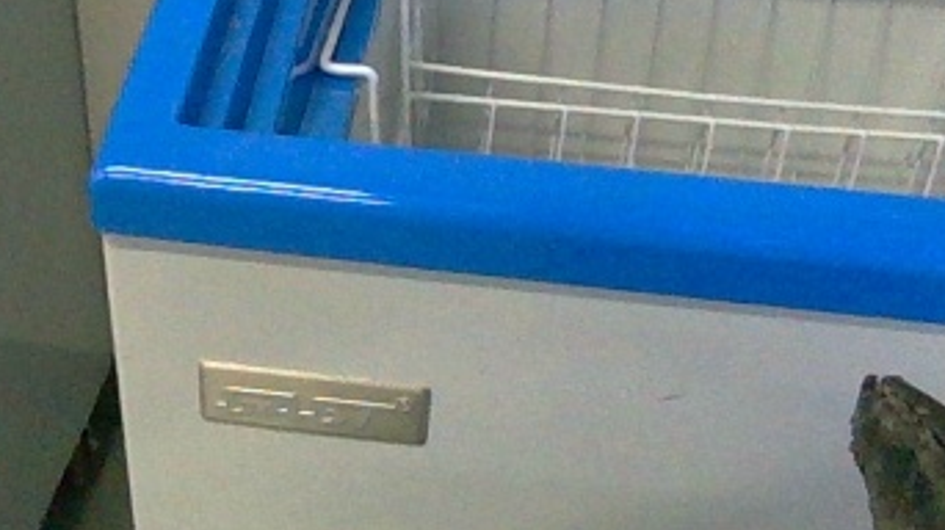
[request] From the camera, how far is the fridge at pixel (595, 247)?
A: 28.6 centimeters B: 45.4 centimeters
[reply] A
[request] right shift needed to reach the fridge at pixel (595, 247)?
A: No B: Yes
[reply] B
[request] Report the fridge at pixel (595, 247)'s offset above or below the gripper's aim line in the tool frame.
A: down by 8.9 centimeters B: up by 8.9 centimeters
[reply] A
